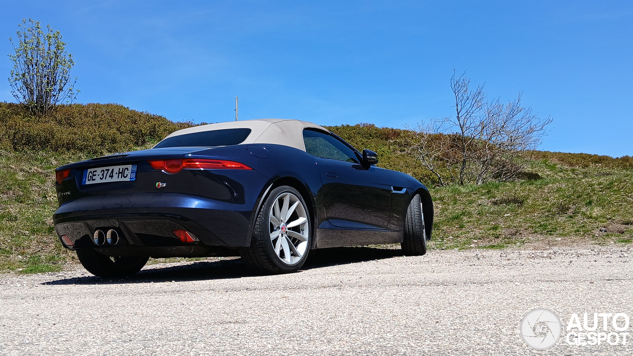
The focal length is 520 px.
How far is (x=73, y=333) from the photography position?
231cm

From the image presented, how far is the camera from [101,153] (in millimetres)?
14102

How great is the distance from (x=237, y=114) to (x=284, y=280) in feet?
62.8

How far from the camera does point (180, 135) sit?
498 centimetres

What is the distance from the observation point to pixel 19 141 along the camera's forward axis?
13.2 metres

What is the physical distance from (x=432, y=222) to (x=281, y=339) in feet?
16.0

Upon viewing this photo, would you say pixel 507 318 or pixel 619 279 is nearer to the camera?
pixel 507 318

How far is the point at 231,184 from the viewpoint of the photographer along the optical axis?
12.5 ft

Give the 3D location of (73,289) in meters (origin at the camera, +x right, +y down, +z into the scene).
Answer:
(-1.84, 0.84, 3.94)

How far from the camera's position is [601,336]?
79.7 inches

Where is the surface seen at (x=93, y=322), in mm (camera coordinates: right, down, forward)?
(-1078, 701, 2514)

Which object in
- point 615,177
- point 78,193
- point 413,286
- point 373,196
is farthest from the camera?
point 615,177

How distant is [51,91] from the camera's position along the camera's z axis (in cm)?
1630

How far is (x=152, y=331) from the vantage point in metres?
2.27

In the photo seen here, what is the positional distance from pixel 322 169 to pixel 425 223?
247 cm

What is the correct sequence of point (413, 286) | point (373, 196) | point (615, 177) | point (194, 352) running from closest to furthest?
1. point (194, 352)
2. point (413, 286)
3. point (373, 196)
4. point (615, 177)

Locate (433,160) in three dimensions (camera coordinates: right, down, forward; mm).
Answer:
(4750, -691, 21031)

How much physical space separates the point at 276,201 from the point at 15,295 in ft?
6.51

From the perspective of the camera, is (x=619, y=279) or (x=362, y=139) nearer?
(x=619, y=279)

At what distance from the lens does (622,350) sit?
1831 millimetres

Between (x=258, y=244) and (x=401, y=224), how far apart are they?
241 cm

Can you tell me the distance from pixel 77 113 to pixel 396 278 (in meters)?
16.1

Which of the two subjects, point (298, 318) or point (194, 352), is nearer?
point (194, 352)
